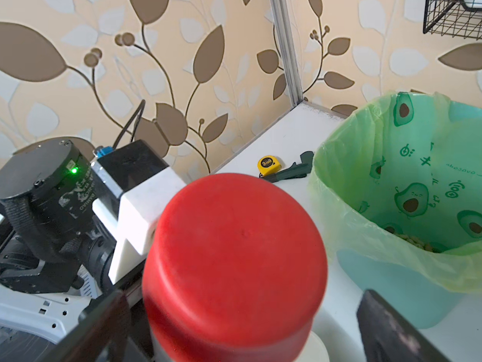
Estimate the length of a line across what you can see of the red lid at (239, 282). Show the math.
Physical span ≈ 5.7 cm
Edges: (151, 249), (316, 311)
Apparent span = √((316 − 151)² + (311 − 249)²) = 176 px
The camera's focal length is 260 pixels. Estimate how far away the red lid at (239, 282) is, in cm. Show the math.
Distance from the camera = focal length × physical span ÷ apparent span = 260 × 5.7 ÷ 176 = 8.4 cm
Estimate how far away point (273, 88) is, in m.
0.895
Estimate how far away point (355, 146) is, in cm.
40.8
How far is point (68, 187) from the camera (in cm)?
19.5
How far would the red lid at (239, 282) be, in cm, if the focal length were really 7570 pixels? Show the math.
Distance from the camera = focal length × physical span ÷ apparent span = 7570 × 5.7 ÷ 176 = 245.2 cm
